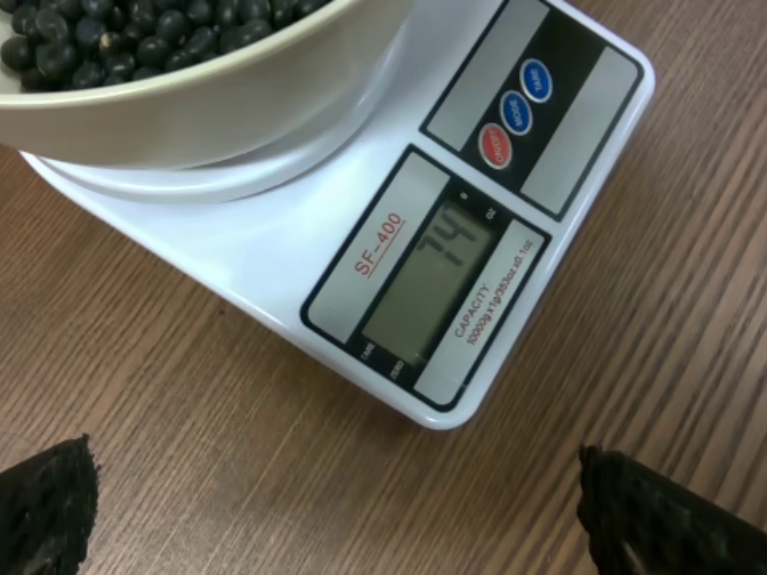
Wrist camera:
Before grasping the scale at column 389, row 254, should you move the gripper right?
yes

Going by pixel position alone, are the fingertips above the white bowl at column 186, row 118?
no

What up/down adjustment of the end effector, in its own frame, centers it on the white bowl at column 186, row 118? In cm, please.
5.8 cm up

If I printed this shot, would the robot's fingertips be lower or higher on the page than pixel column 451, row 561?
higher

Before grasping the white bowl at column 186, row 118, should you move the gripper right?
no

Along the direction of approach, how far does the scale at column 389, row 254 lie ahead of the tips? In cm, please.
around 8.1 cm

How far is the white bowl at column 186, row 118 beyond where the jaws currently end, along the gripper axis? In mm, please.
around 29 mm

